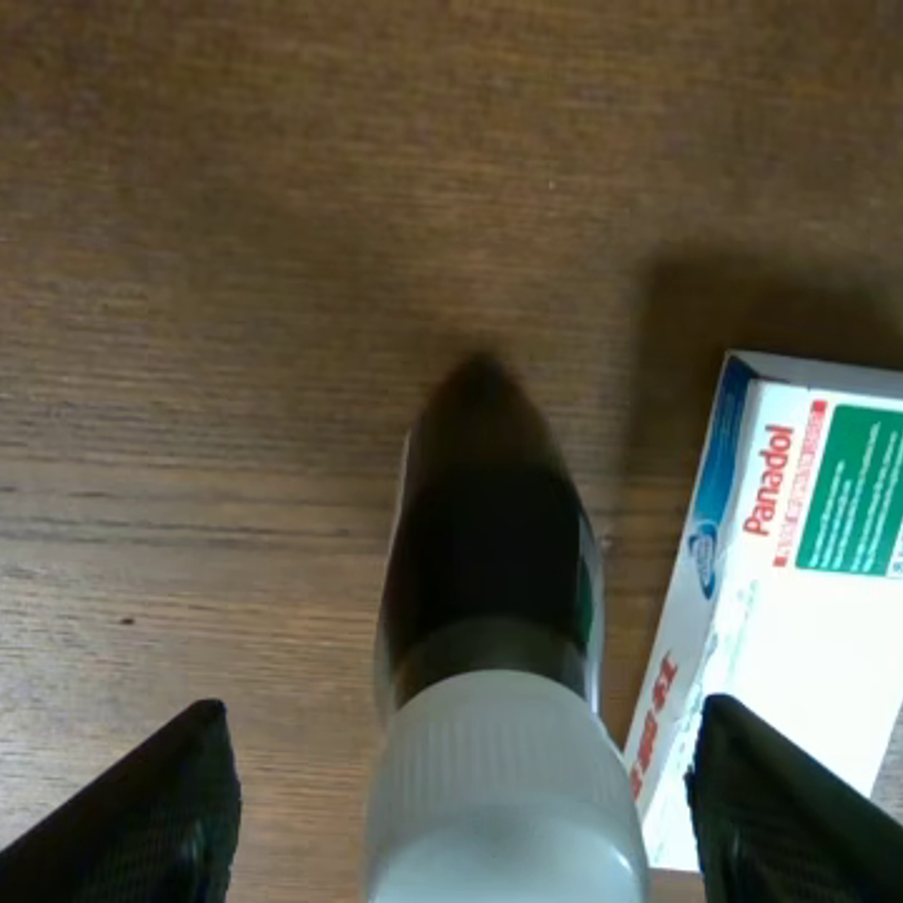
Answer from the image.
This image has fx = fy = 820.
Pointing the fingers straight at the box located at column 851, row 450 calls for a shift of 7.1 cm right and 0.6 cm up.
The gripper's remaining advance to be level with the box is 6.5 cm.
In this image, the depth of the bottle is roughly 7.4 cm.
